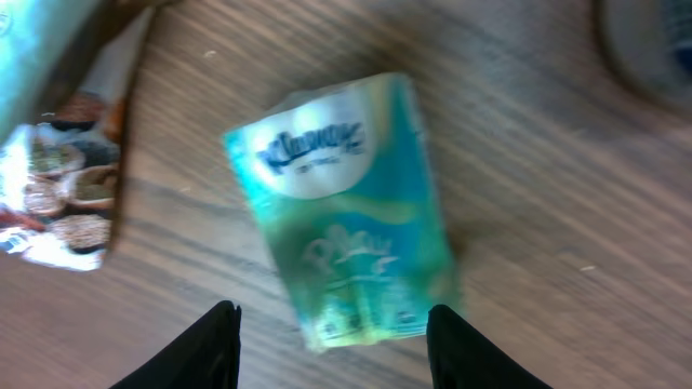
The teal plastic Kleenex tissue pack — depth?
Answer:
9.3 cm.
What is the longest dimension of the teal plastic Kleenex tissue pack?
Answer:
7.5 cm.
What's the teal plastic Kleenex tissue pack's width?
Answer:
5.0 cm.
